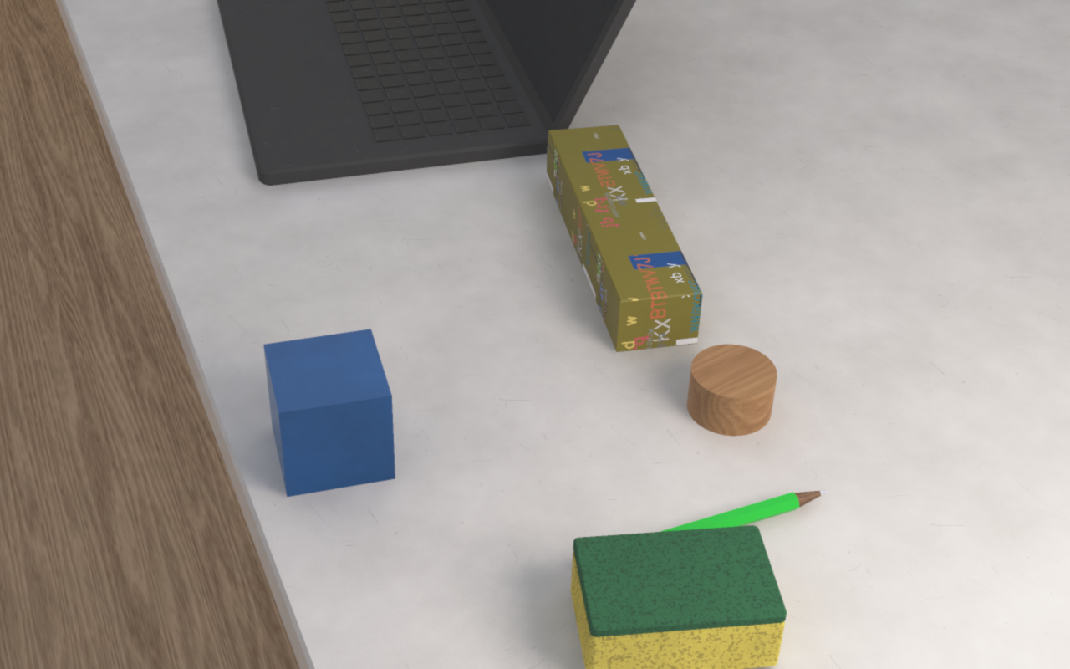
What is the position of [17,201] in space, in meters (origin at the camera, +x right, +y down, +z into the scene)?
(-0.892, -0.229, 2.619)

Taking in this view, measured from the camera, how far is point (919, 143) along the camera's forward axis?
3.605 ft

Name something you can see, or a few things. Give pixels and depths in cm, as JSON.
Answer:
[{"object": "box", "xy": [623, 240], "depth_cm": 92.1}, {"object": "laptop", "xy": [410, 79], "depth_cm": 112.8}]

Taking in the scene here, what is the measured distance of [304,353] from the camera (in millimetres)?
795

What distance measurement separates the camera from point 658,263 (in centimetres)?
90.3

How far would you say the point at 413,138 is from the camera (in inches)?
41.80

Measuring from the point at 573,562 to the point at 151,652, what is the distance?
1246mm

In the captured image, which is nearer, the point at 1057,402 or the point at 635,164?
the point at 1057,402

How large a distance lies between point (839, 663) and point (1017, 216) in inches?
16.97

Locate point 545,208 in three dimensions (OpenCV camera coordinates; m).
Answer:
(0.007, -0.084, 1.017)

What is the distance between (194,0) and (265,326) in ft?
1.500

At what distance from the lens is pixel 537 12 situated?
3.703ft

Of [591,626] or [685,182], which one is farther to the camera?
[685,182]

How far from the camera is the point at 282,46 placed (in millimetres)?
1167

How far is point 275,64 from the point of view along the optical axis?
1143 millimetres

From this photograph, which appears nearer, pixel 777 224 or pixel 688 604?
pixel 688 604

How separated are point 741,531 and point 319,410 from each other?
0.217m

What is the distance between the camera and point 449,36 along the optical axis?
3.891 feet
